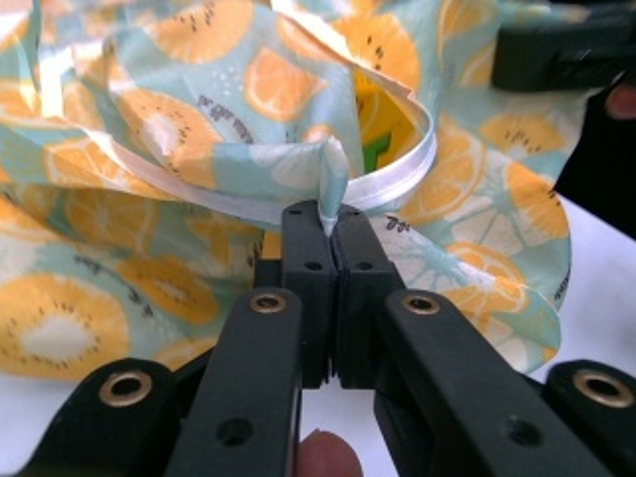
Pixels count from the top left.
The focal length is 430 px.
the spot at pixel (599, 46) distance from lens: 6.0 inches
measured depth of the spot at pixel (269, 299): 3.0 inches
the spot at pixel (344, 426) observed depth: 7.1 inches
